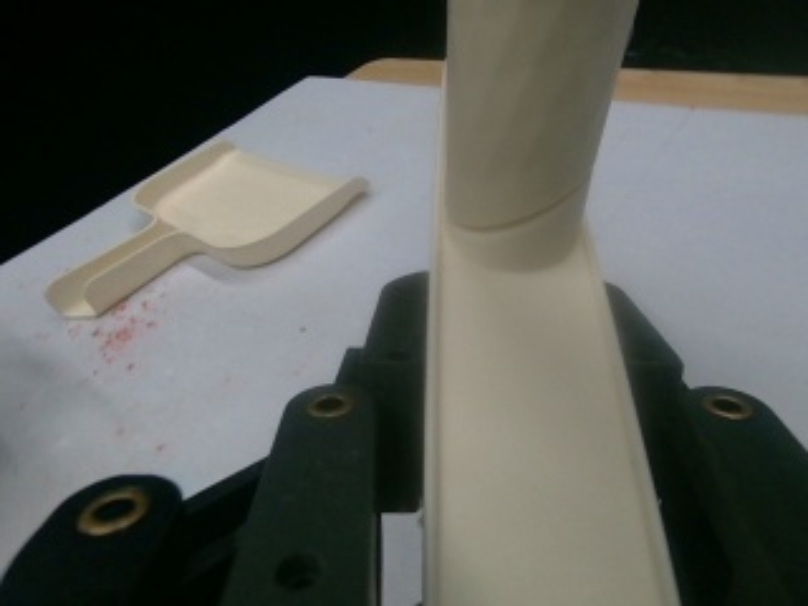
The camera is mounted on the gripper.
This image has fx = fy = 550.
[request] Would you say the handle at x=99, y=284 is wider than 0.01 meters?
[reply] Yes
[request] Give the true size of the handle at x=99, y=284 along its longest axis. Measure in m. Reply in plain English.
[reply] The estimate for the length of the handle at x=99, y=284 is 0.087 meters.
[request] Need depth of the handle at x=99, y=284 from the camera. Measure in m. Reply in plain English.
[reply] The depth of the handle at x=99, y=284 is 0.325 meters.
